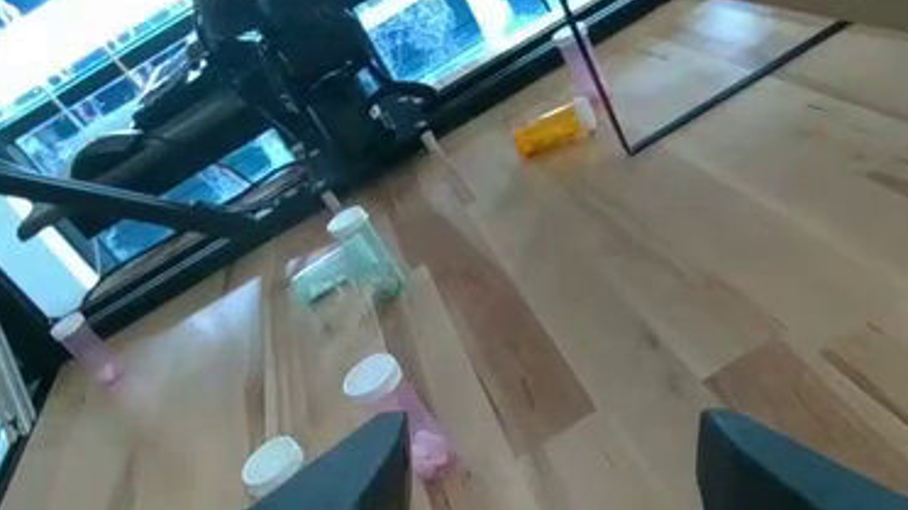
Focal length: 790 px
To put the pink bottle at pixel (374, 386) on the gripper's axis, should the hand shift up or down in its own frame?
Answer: down
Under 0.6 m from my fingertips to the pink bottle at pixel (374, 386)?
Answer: yes
